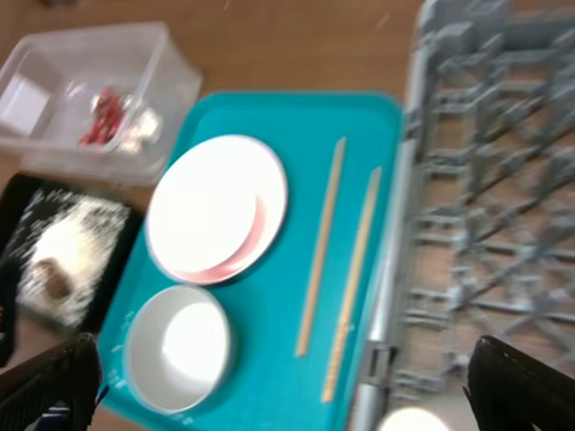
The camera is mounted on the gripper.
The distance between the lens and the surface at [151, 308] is 417 mm.
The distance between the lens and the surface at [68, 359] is 82 mm.
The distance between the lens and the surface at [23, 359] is 509 mm.
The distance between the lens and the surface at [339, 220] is 419 mm.
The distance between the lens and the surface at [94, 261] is 524 mm.
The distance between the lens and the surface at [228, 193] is 455 mm.
